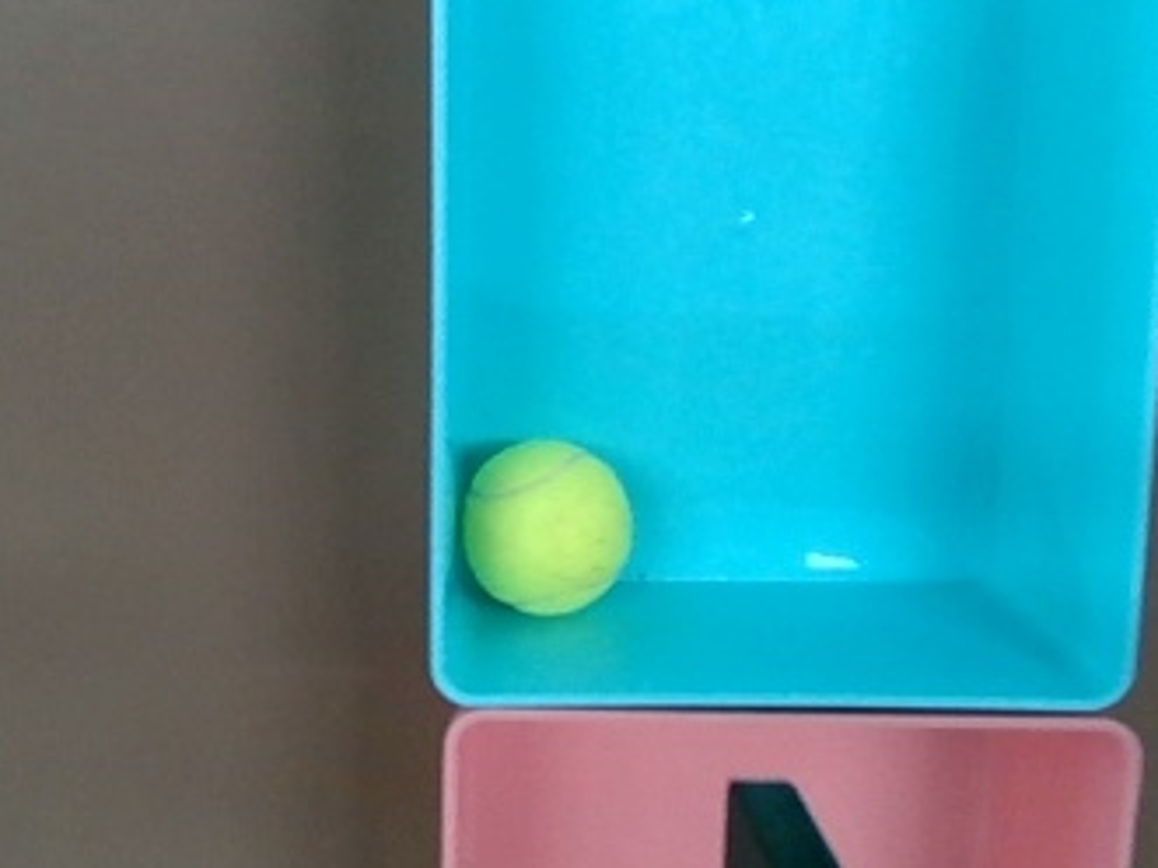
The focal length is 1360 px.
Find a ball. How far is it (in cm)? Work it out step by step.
Position in the image: (547, 505)
Edges: (547, 442), (547, 614)
Size in the image = 614 - 442 = 172 px
Physical size ≈ 6.5 cm
Depth = focal length · physical size / size in the image = 1360 · 6.5 / 172 = 51.4 cm
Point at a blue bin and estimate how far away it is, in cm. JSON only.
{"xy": [813, 15], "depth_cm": 53.2}
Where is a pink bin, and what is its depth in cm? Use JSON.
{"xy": [984, 834], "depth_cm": 57.9}
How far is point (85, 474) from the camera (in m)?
0.565
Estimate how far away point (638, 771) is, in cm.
57.9
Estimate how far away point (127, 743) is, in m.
0.582
